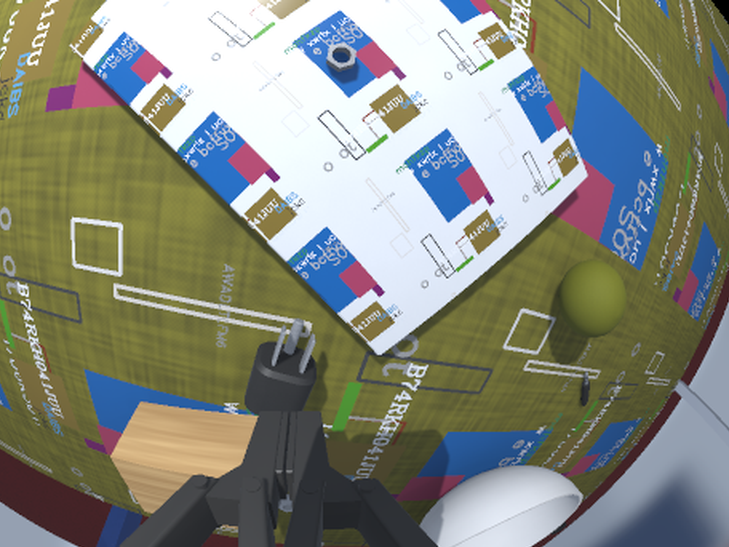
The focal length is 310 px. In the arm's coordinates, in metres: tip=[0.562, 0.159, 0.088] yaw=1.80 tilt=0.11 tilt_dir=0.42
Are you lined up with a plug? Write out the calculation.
Plug: at (282, 375)
Going straight down, the gripper lands at: (292, 392)
Offset right in the image: about -0.004 m
Offset up in the image: about 0.008 m
Image right, in the arm's axes = (cos(yaw), sin(yaw)) = (cos(1.80), sin(1.80)) = (-0.227, 0.974)
Image up, in the arm's axes = (-sin(yaw), cos(yaw)) = (-0.974, -0.227)
Move = offset right * image right + offset up * image up = -0.004 * (-0.227, 0.974) + 0.008 * (-0.974, -0.227) = (-0.007, -0.006) m
Goal = tip + move = (0.562, 0.159) + (-0.007, -0.006) = (0.555, 0.153) m
Length of the move = sqrt((-0.007)^2 + (-0.006)^2) = 0.009 m
Lined up (within 0.02 m)? 0.009 < 0.02, so yes
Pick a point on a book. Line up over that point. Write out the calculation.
Book: at (355, 144)
Going straight down, the gripper lands at: (292, 392)
Offset right in the image: about 0.025 m
Offset up in the image: about 0.098 m
Image right, in the arm's axes = (cos(yaw), sin(yaw)) = (cos(1.80), sin(1.80)) = (-0.227, 0.974)
Image up, in the arm's axes = (-sin(yaw), cos(yaw)) = (-0.974, -0.227)
Move = offset right * image right + offset up * image up = 0.025 * (-0.227, 0.974) + 0.098 * (-0.974, -0.227) = (-0.101, 0.002) m
Goal = tip + move = (0.562, 0.159) + (-0.101, 0.002) = (0.461, 0.161) m
Length of the move = sqrt((-0.101)^2 + 0.002^2) = 0.101 m
Lined up to begin with (within 0.02 m)? 0.101 >= 0.02, so no
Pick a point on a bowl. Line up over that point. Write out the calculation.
Bowl: at (494, 507)
Going straight down, the gripper lands at: (292, 392)
Offset right in the image: about 0.127 m
Offset up in the image: about -0.099 m
Image right, in the arm's axes = (cos(yaw), sin(yaw)) = (cos(1.80), sin(1.80)) = (-0.227, 0.974)
Image up, in the arm's axes = (-sin(yaw), cos(yaw)) = (-0.974, -0.227)
Move = offset right * image right + offset up * image up = 0.127 * (-0.227, 0.974) + (-0.099) * (-0.974, -0.227) = (0.068, 0.146) m
Goal = tip + move = (0.562, 0.159) + (0.068, 0.146) = (0.630, 0.305) m
Length of the move = sqrt(0.068^2 + 0.146^2) = 0.161 m
Lined up to begin with (within 0.02 m)? 0.161 >= 0.02, so no
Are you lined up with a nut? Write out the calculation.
Nut: at (344, 50)
Going straight down, the gripper lands at: (292, 392)
Offset right in the image: about 0.021 m
Offset up in the image: about 0.135 m
Image right, in the arm's axes = (cos(yaw), sin(yaw)) = (cos(1.80), sin(1.80)) = (-0.227, 0.974)
Image up, in the arm's axes = (-sin(yaw), cos(yaw)) = (-0.974, -0.227)
Move = offset right * image right + offset up * image up = 0.021 * (-0.227, 0.974) + 0.135 * (-0.974, -0.227) = (-0.136, -0.010) m
Goal = tip + move = (0.562, 0.159) + (-0.136, -0.010) = (0.426, 0.149) m
Length of the move = sqrt((-0.136)^2 + (-0.010)^2) = 0.136 m
Lined up (within 0.02 m)? 0.136 >= 0.02, so no
